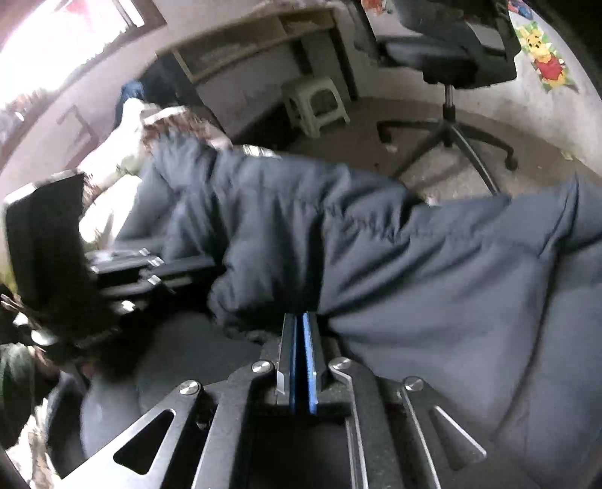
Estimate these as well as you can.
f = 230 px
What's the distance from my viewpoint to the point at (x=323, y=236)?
12.3cm or so.

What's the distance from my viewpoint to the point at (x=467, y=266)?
9.4cm or so.

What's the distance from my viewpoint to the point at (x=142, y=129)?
34.4cm or so.

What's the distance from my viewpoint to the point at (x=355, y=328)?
11.1cm or so.

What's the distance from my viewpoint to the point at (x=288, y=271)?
12.3cm or so.

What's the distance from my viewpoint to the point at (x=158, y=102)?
47.8cm or so.

